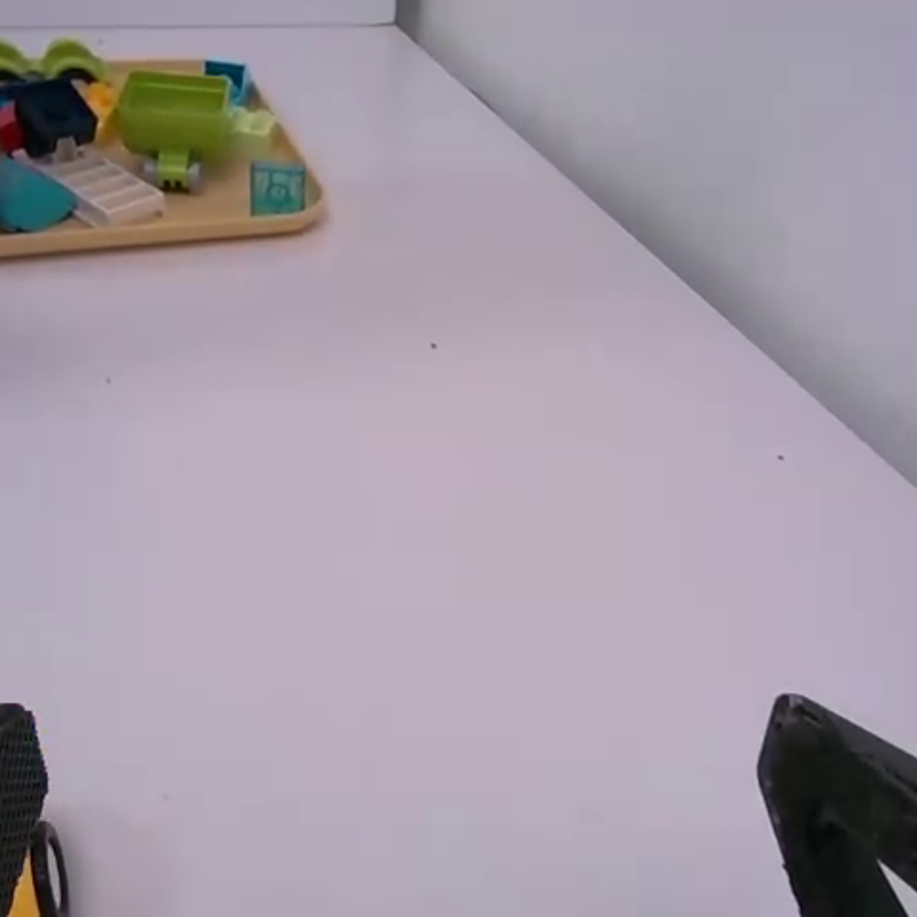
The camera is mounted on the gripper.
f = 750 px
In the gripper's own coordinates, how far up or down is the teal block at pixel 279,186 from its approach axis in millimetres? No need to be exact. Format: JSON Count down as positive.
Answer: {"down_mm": -29}
